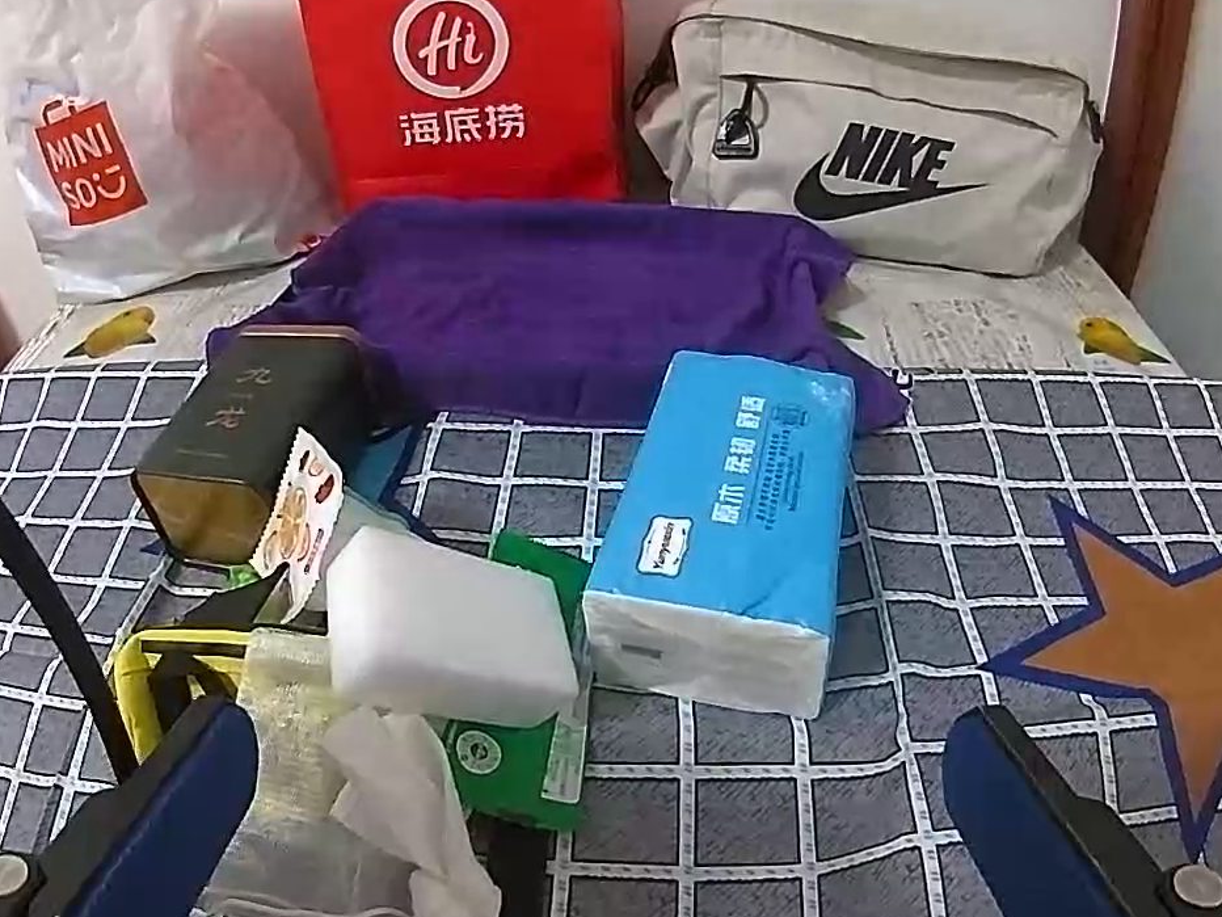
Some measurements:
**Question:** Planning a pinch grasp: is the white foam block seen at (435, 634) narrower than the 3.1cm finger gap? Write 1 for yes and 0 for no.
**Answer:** 0

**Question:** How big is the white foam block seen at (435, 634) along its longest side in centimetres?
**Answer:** 8.5cm

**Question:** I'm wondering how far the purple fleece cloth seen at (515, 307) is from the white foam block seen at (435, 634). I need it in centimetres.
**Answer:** 31.5cm

